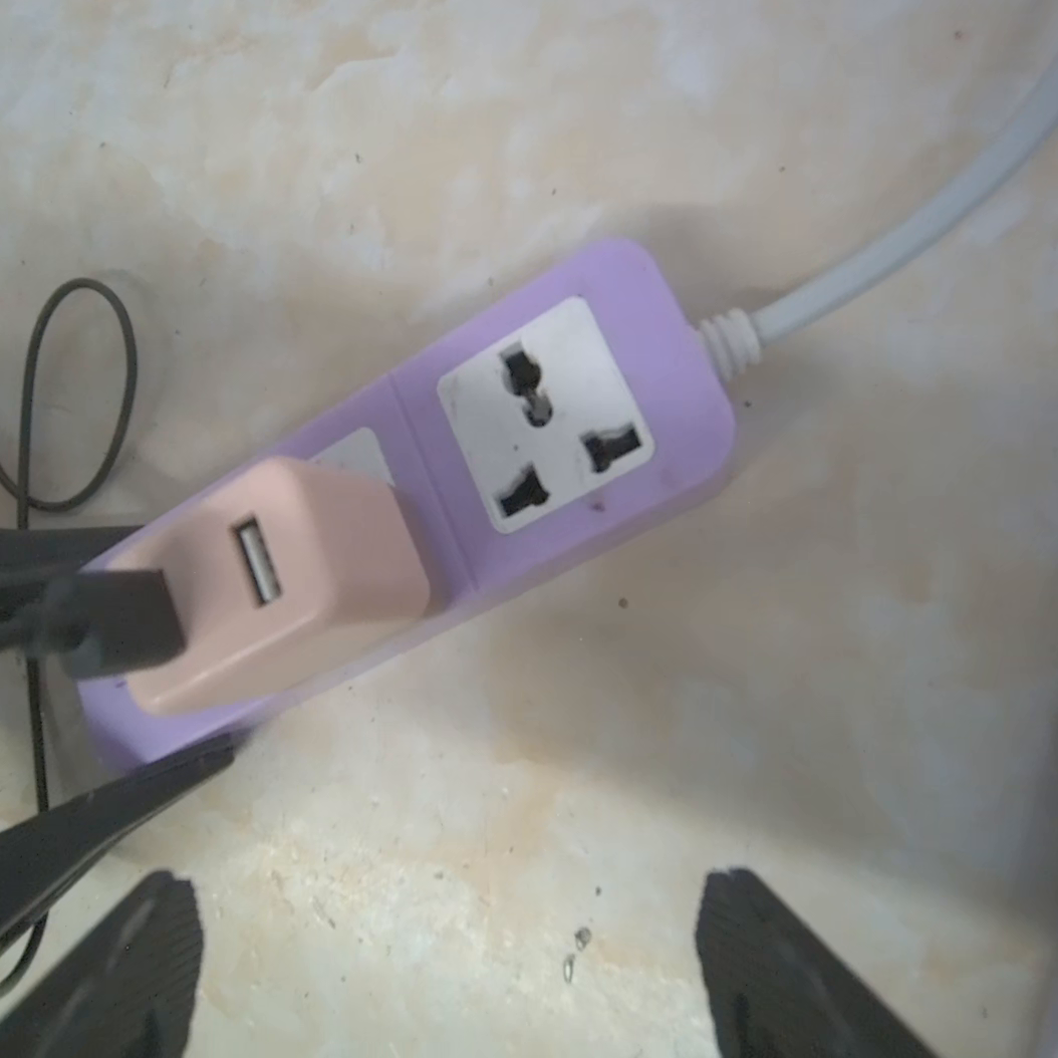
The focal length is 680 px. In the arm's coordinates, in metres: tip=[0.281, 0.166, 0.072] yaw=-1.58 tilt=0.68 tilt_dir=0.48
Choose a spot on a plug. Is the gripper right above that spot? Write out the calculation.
Plug: pixel (298, 572)
Going straight down, the gripper lands at: (545, 761)
Offset right in the image ≈ -0.020 m
Offset up in the image ≈ 0.038 m
Image right, in the arm's axes = (cos(yaw), sin(yaw)) = (cos(-1.58), sin(-1.58)) = (-0.009, -1.000)
Image up, in the arm's axes = (-sin(yaw), cos(yaw)) = (1.000, -0.009)
Move = offset right × image right + offset up × image up = -0.020 × (-0.009, -1.000) + 0.038 × (1.000, -0.009) = (0.038, 0.020) m
Goal = tip + move = (0.281, 0.166) + (0.038, 0.020) = (0.319, 0.186) m
Distance to move = √(0.038² + 0.020²) = 0.043 m
Lined up (within 0.02 m)? 0.043 ≥ 0.02, so no
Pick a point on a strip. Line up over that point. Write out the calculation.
Strip: pixel (559, 422)
Going straight down, the gripper lands at: (545, 761)
Offset right in the image ≈ 0.010 m
Offset up in the image ≈ 0.064 m
Image right, in the arm's axes = (cos(yaw), sin(yaw)) = (cos(-1.58), sin(-1.58)) = (-0.009, -1.000)
Image up, in the arm's axes = (-sin(yaw), cos(yaw)) = (1.000, -0.009)
Move = offset right × image right + offset up × image up = 0.010 × (-0.009, -1.000) + 0.064 × (1.000, -0.009) = (0.064, -0.011) m
Goal = tip + move = (0.281, 0.166) + (0.064, -0.011) = (0.345, 0.155) m
Distance to move = √(0.064² + (-0.011)²) = 0.065 m
Lined up before the move (within 0.02 m)? 0.065 ≥ 0.02, so no
